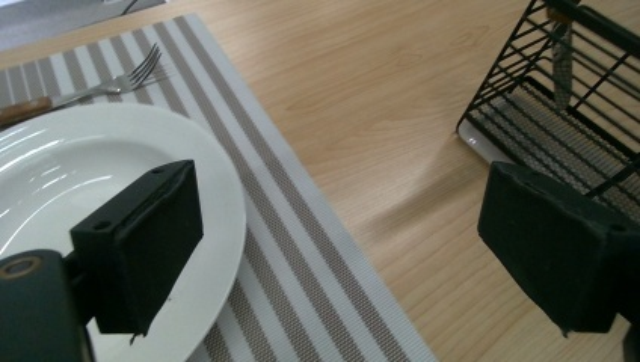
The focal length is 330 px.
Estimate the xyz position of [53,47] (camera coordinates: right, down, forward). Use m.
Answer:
(-0.271, -0.136, 0.331)

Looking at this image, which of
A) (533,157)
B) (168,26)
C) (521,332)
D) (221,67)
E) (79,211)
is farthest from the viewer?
(168,26)

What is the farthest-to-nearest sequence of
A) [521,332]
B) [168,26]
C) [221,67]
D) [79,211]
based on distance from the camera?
[168,26] → [221,67] → [79,211] → [521,332]

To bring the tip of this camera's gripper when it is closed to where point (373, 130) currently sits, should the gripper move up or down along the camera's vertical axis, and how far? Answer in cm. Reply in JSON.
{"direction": "up", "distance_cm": 4.7}

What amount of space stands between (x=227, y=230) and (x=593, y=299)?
176mm

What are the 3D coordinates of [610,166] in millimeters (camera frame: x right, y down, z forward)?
(237, -12, 265)

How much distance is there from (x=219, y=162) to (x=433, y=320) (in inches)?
6.94

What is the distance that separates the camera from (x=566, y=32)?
0.21 metres

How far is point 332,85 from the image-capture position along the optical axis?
0.32 m

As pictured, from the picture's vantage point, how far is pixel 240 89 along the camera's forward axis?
0.31 metres

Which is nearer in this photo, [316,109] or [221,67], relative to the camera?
[316,109]

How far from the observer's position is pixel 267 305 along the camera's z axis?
0.693 ft

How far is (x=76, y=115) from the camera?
240 mm

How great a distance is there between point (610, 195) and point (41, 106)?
46.6 cm

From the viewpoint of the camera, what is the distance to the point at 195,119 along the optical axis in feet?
0.94

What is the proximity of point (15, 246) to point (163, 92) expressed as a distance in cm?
16.3

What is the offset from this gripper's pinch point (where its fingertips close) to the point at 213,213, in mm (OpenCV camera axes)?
(-78, 19, 98)

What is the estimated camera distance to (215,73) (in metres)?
0.32

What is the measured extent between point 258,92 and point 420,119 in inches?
5.95

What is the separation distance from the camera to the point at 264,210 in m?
0.24

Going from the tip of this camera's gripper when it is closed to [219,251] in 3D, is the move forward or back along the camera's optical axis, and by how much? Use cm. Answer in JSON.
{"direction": "forward", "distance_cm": 8.4}

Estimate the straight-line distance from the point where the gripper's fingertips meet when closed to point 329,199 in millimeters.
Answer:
141

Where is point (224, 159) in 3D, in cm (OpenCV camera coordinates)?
(-6.6, -1.5, 22.4)

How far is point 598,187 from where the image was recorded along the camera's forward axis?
0.687 feet

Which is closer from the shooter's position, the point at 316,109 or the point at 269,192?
the point at 269,192

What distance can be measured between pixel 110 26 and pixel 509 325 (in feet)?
1.50

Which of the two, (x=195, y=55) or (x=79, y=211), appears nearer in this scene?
(x=79, y=211)
